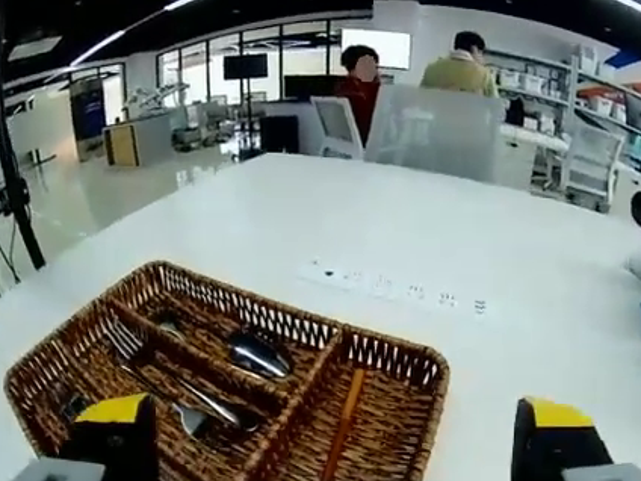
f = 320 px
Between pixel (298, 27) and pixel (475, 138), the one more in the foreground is pixel (475, 138).
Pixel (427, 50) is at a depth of 395 centimeters.
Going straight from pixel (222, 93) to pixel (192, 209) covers 578 centimeters.
